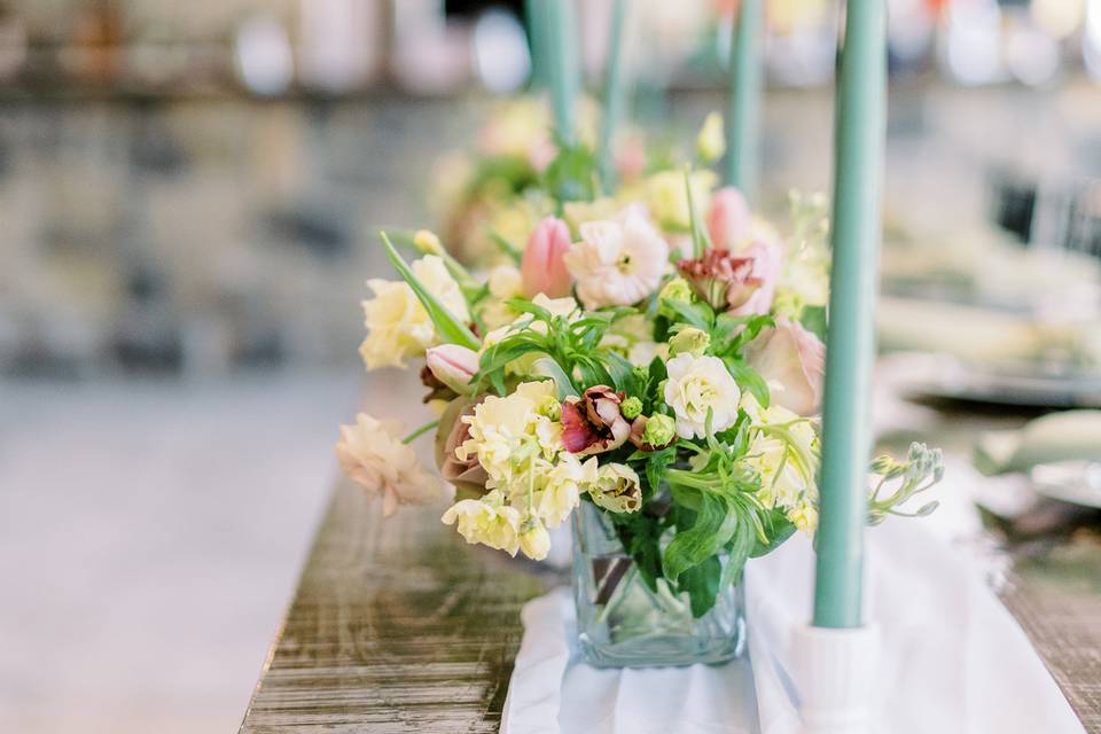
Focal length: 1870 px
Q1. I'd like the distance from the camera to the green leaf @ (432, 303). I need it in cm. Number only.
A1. 102.2

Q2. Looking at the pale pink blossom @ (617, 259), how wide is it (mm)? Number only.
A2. 57

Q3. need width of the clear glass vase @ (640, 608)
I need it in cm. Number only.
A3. 10.1

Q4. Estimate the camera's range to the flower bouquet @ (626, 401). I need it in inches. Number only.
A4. 37.5

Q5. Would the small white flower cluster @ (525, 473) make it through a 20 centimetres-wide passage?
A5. Yes

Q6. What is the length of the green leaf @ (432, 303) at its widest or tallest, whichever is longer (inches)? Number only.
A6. 3.3

